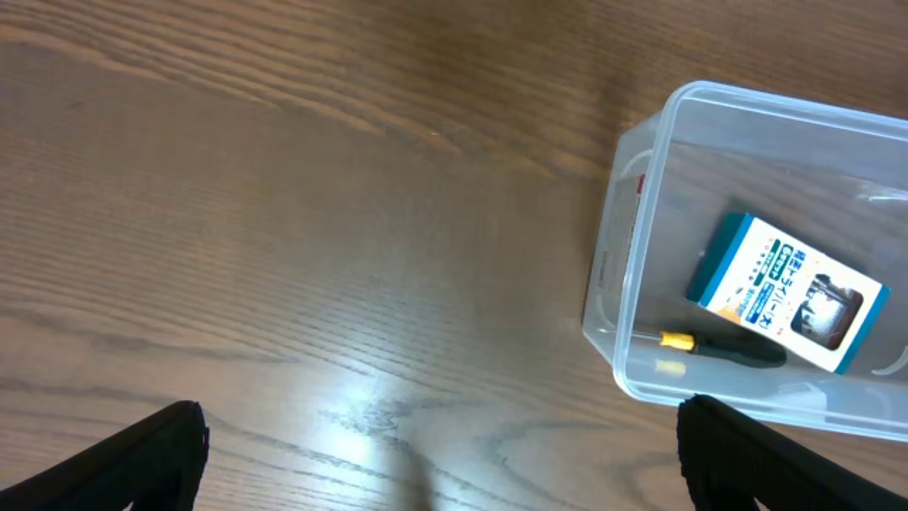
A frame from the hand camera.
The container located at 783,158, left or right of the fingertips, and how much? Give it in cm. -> right: 25.8
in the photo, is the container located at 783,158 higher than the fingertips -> yes
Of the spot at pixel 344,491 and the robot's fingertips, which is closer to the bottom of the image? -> the spot at pixel 344,491
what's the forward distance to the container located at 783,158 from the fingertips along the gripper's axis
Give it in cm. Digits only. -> 28.7
